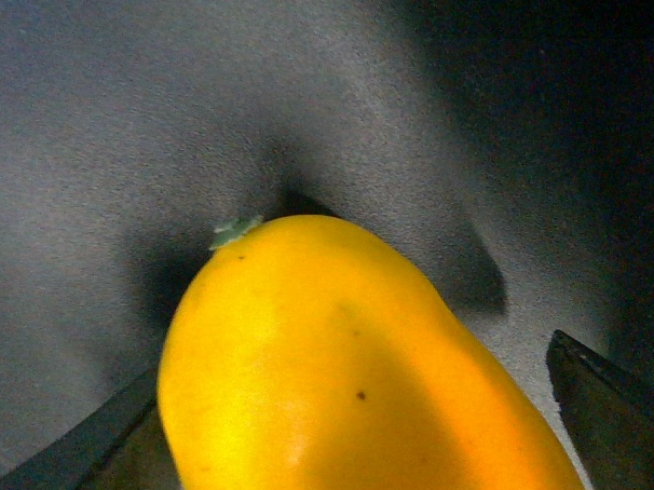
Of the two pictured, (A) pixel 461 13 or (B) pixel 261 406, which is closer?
(B) pixel 261 406

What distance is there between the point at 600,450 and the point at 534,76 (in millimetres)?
78

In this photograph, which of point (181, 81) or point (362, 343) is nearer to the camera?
point (362, 343)

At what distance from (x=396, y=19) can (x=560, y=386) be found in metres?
0.09

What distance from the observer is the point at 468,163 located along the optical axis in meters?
0.10

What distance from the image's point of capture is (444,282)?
0.334 ft

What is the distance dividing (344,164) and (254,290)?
1.48 inches

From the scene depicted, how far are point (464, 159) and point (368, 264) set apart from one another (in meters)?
0.04

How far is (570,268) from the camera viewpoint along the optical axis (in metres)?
0.10

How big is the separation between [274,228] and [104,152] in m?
0.04

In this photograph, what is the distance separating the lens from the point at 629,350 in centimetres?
11.3

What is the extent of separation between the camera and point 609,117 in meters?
0.10

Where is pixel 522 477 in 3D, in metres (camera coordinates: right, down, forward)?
(0.029, 0.035, 0.063)

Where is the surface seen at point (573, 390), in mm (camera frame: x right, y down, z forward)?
(52, 31, 89)

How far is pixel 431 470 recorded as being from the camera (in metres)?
0.06

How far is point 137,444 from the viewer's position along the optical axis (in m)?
0.07

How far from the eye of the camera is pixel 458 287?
0.10 meters

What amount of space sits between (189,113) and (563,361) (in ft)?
0.32

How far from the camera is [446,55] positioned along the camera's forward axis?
90 mm

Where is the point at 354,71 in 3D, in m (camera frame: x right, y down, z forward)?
(0.006, -0.036, 0.089)

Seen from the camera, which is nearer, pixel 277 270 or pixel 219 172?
pixel 277 270
